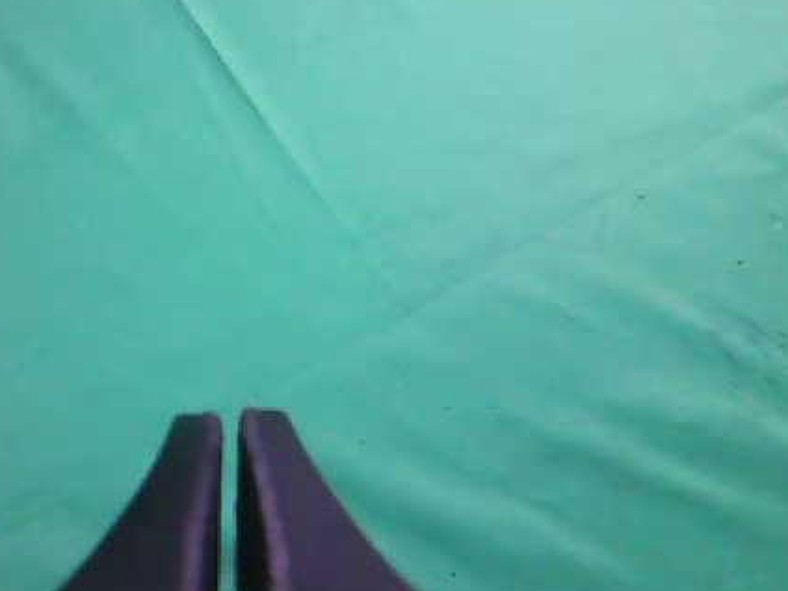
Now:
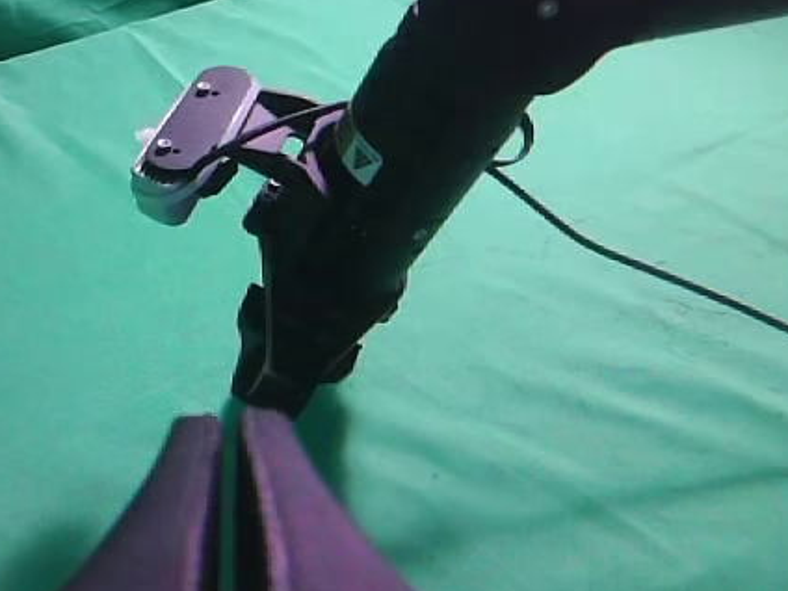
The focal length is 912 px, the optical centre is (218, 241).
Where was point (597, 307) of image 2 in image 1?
[653, 330]
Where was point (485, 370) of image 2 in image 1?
[517, 423]
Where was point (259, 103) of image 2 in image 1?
moved
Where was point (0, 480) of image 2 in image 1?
out of view
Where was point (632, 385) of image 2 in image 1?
[685, 447]
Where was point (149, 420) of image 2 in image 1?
[125, 493]
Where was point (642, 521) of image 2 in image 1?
out of view
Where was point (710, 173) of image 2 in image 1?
out of view
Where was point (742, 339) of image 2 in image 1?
out of view
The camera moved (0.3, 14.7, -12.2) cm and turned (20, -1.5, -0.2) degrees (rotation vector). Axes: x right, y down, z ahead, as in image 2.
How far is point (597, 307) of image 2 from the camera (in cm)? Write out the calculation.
Same point in image 1: (653, 330)
Lens distortion: small
Without the rotation = (653, 330) rotated by (-20, 1.5, 0.2) degrees = (729, 683)
Disparity in y = 683 − 307 = 376 px
Pixels from centre = 683 − 241 = 442 px
Depth = (focal length × move down − pixels from centre × move ahead) ÷ disparity = (912 × 14.7 − 442 × (-12.2)) ÷ 376 = (13406.4 − (-5392.4)) ÷ 376 = 18798.8 ÷ 376 = 50.0 cm
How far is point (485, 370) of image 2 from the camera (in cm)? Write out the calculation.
Same point in image 1: (517, 423)
Lens distortion: small
Without the rotation = (517, 423) rotated by (-20, 1.5, 0.2) degrees = (589, 801)
Disparity in y = 801 − 370 = 431 px
Pixels from centre = 801 − 241 = 560 px
Depth = (focal length × move down − pixels from centre × move ahead) ÷ disparity = (912 × 14.7 − 560 × (-12.2)) ÷ 431 = (13406.4 − (-6832)) ÷ 431 = 20238.4 ÷ 431 = 47.0 cm
